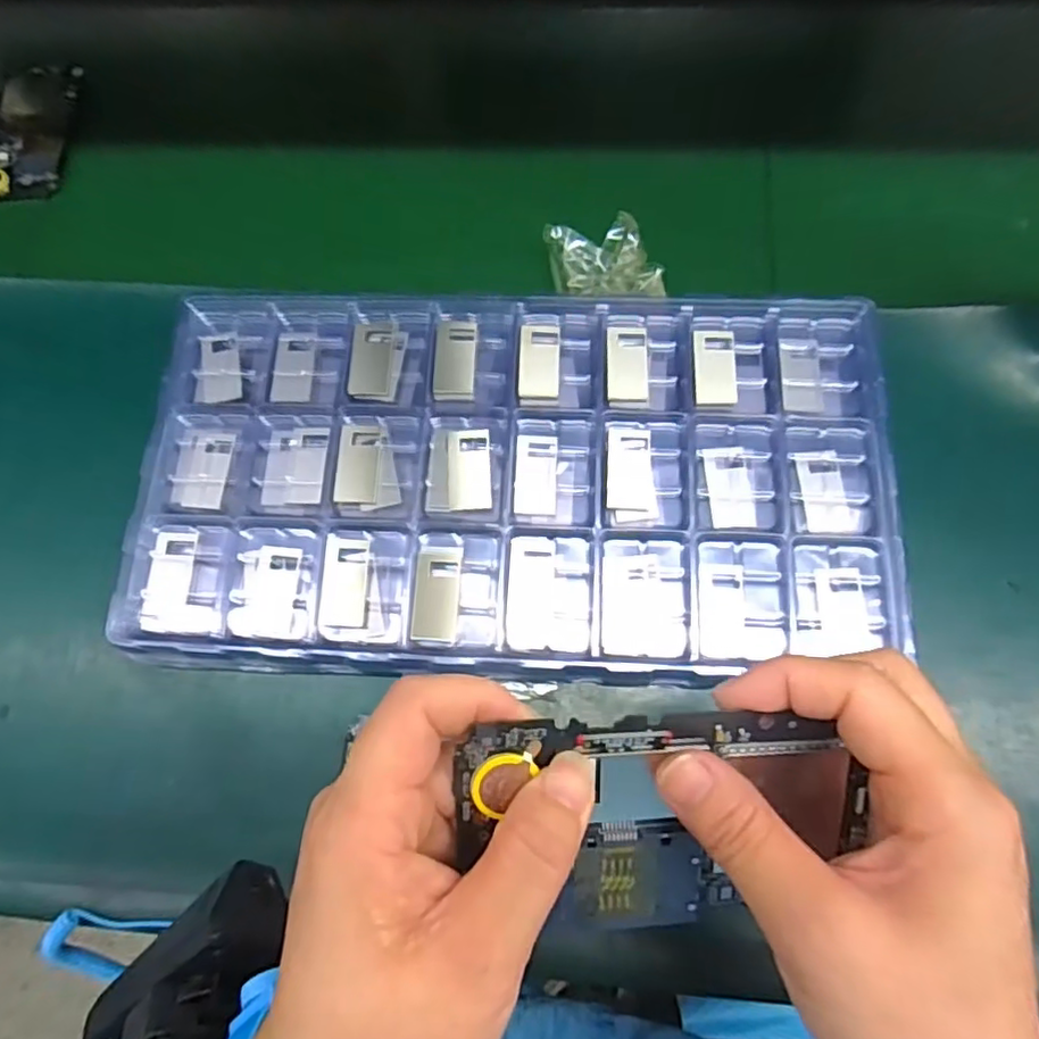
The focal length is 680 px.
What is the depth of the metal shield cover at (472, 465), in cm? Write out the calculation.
Opposite edges: (468, 429), (469, 511)
Actual span ≈ 4.3 cm
Span in pixels = √((469 - 468)² + (511 - 429)²) = 82 px
Depth = focal length × actual span / span in pixels = 680 × 4.3 / 82 = 35.7 cm
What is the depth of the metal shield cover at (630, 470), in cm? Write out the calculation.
Opposite edges: (630, 427), (630, 513)
Actual span ≈ 4.5 cm
Span in pixels = 513 - 427 = 86 px
Depth = focal length × actual span / span in pixels = 680 × 4.5 / 86 = 35.6 cm
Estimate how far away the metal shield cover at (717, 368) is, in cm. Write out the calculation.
Opposite edges: (713, 329), (716, 407)
Actual span ≈ 4.2 cm
Span in pixels = √((716 - 713)² + (407 - 329)²) = 78 px
Depth = focal length × actual span / span in pixels = 680 × 4.2 / 78 = 36.6 cm
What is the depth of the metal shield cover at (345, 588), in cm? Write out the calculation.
Opposite edges: (348, 537), (341, 629)
Actual span ≈ 4.7 cm
Span in pixels = √((348 - 341)² + (629 - 537)²) = 92 px
Depth = focal length × actual span / span in pixels = 680 × 4.7 / 92 = 34.7 cm
